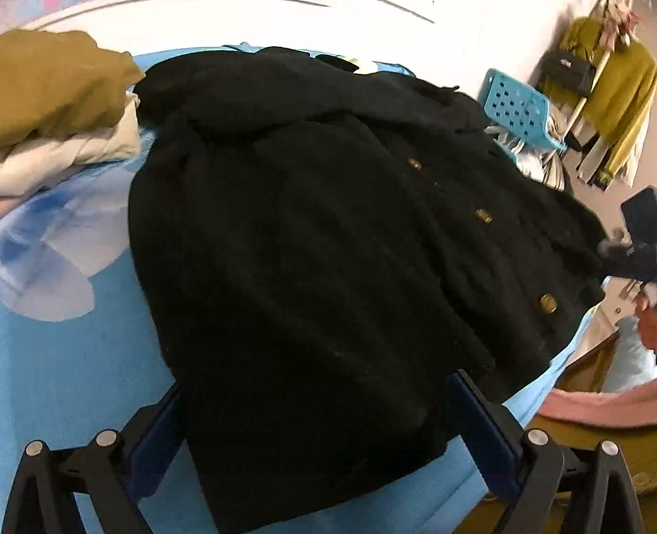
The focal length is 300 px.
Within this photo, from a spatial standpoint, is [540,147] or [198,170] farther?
[540,147]

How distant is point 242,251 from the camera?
0.132 m

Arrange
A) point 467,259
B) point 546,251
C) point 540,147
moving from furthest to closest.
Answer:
point 540,147 > point 546,251 > point 467,259

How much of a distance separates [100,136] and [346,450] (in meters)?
0.246

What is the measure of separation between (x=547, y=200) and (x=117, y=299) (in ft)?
1.258

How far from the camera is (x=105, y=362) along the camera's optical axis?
9.3 centimetres

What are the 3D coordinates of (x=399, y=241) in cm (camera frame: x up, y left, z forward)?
(1.5, -3.9, 16.4)

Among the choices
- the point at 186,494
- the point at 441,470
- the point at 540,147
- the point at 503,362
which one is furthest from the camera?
the point at 540,147

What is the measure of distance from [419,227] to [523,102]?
848 mm

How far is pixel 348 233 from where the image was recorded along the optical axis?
151 mm

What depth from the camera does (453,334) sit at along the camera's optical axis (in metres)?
0.139

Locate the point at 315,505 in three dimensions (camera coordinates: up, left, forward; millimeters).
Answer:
(-86, 4, 85)

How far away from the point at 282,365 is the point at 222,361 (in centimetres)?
2.3

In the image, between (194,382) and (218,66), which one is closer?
(194,382)

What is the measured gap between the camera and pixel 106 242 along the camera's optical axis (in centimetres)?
13.0

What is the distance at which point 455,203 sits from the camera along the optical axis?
21.2 centimetres

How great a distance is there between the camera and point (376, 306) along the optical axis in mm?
134

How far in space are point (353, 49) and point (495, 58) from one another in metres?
0.556

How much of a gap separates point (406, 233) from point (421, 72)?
2.119ft

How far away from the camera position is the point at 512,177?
27.7 centimetres

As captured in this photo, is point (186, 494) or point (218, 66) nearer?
point (186, 494)

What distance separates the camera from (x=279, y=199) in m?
0.157

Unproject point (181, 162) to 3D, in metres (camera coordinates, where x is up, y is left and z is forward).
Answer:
(0.068, 0.092, 0.167)
